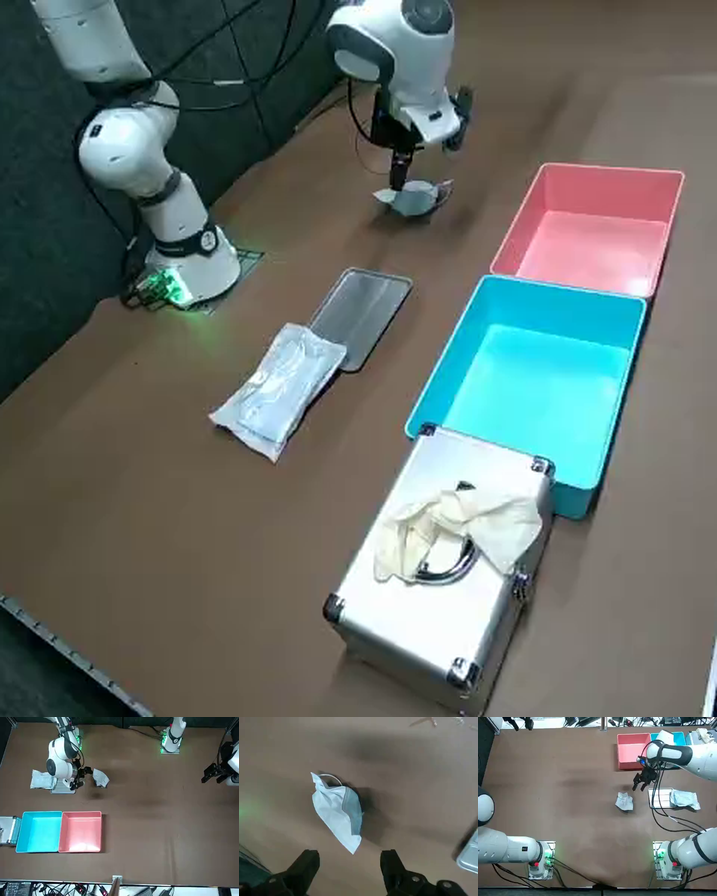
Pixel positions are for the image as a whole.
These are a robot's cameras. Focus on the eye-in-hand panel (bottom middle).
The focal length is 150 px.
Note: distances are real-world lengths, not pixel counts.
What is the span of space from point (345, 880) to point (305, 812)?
23.9 centimetres

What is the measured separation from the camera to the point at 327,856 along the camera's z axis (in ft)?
1.379

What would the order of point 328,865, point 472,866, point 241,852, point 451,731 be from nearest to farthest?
point 451,731 → point 472,866 → point 328,865 → point 241,852

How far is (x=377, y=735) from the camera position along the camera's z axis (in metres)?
0.227

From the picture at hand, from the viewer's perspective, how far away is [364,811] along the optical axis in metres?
0.300

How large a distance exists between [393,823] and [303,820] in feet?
0.799

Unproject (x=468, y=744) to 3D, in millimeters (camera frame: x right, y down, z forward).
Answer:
(143, -83, 189)

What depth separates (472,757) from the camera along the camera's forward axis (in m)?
0.193

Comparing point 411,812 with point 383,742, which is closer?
point 383,742

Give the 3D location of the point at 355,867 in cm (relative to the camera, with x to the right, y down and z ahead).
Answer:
(-1.2, 16.2, 39.1)

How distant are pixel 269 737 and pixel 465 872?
486 millimetres

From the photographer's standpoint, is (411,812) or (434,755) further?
(411,812)

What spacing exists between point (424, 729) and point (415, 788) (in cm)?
8.6

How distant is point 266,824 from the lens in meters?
0.475

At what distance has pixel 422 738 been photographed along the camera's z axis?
0.674ft

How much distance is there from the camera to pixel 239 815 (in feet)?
1.706

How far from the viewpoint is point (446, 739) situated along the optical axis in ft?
0.641
